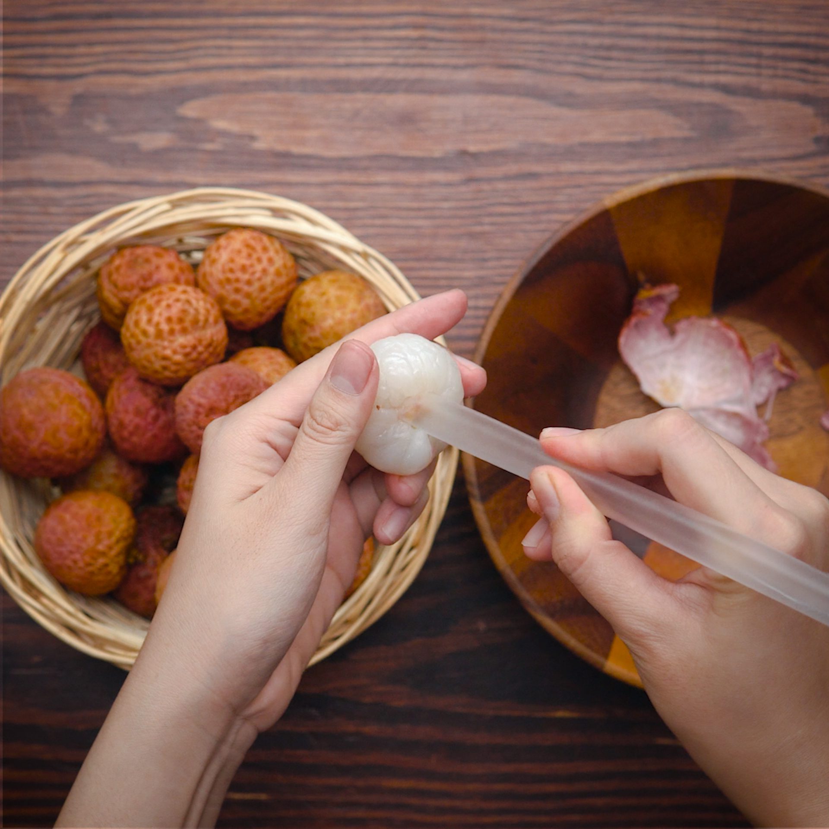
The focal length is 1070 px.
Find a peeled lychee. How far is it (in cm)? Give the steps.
Pixel: (400, 398)
Edges: (390, 471), (423, 338)
Size in the image = √((423 − 390)² + (471 − 338)²) = 137 px
True size ≈ 3.9 cm
Depth = focal length × true size / size in the image = 1070 × 3.9 / 137 = 30.5 cm
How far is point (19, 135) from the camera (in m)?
0.429
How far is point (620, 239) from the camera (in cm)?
39.5
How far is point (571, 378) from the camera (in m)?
0.413
